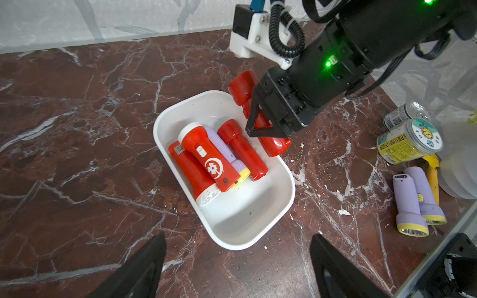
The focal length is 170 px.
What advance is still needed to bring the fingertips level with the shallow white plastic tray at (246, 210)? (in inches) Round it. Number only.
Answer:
7
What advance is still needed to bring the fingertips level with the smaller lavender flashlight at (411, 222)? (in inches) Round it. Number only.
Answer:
7
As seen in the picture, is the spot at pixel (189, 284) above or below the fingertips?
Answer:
below
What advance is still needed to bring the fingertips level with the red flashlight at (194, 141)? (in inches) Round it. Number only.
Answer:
7
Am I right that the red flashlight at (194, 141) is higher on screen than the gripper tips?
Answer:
yes
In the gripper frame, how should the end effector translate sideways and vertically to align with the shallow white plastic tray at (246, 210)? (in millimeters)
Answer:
16 to the right, 151 down
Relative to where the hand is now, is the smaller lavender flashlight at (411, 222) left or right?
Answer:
right
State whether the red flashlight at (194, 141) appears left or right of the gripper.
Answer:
left
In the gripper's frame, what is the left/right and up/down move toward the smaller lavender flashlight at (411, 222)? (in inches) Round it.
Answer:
14 to the right, 7 down
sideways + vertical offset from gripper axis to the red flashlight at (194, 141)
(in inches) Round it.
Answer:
3 to the left, 1 down
